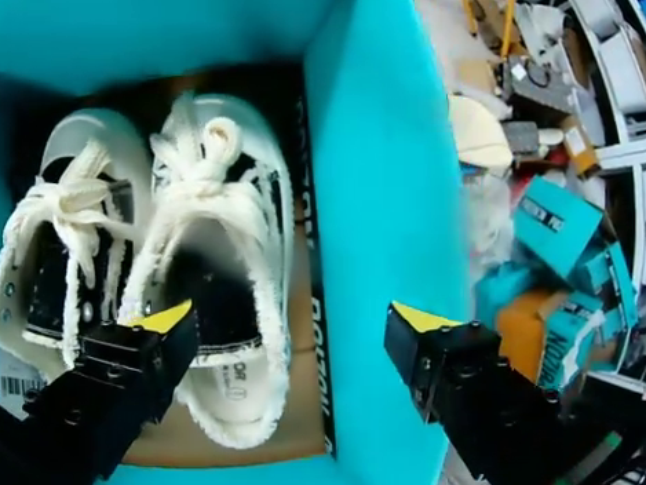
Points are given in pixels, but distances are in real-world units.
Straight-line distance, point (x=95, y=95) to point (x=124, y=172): 111 millimeters.
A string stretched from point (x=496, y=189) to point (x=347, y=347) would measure 1140 millimeters.
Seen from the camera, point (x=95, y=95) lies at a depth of 178 millimeters.
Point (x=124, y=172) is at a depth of 159 millimeters.
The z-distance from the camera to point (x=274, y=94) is 217 millimeters.
